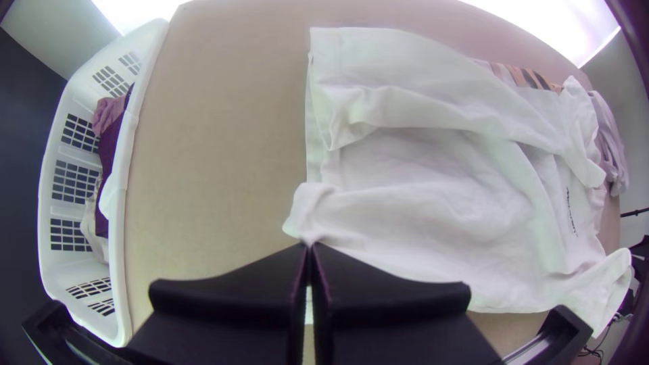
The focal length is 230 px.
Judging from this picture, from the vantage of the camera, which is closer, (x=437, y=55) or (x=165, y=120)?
(x=437, y=55)

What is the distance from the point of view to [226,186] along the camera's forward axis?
0.225 m

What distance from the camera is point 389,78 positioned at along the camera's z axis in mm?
205

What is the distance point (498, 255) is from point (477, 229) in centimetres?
4.4

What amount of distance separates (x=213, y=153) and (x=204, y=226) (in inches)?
3.07

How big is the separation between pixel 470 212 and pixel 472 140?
0.082m

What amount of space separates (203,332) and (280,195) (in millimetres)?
186

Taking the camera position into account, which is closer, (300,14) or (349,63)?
(349,63)

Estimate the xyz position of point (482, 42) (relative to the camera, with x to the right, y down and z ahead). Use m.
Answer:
(0.289, -0.239, 0.248)

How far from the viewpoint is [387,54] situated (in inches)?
8.09

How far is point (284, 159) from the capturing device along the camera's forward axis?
22.7 centimetres

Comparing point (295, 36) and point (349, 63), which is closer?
point (349, 63)

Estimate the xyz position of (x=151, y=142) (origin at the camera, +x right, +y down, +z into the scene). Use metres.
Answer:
(-0.198, -0.056, 0.242)

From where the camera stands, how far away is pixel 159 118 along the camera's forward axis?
0.247 m

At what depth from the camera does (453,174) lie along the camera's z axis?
206 millimetres

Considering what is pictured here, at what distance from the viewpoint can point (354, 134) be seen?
207 millimetres

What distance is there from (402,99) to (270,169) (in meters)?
0.145

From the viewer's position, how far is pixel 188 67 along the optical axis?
25.9cm

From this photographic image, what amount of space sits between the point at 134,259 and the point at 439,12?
1.900ft

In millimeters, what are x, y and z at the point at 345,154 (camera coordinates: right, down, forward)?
(37, -32, 224)

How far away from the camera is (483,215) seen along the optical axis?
0.602ft
